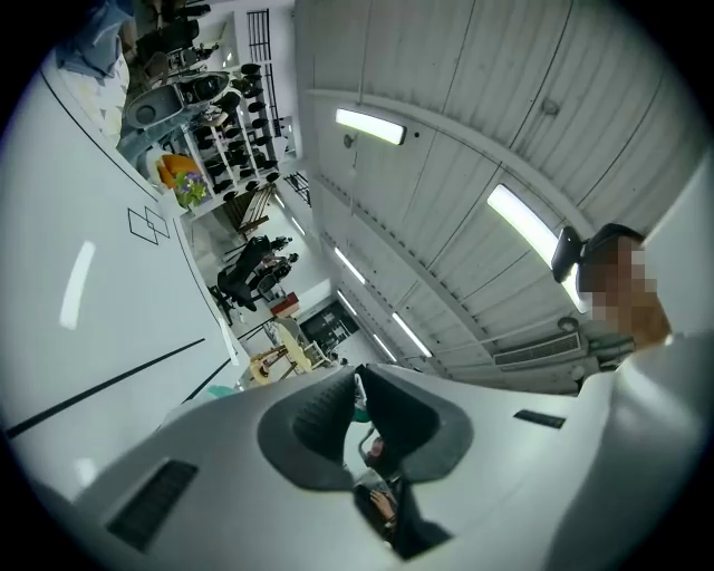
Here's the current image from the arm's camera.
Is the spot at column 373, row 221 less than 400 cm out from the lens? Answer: yes
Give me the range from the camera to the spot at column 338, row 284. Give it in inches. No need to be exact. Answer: About 198 in.
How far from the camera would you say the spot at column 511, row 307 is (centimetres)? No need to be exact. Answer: Roughly 163 cm.
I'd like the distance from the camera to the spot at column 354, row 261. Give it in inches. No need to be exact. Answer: That's 188 in.
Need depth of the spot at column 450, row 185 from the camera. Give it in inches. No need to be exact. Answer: 61 in.
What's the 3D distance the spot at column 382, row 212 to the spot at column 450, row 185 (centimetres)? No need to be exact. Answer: I'd say 133 cm.
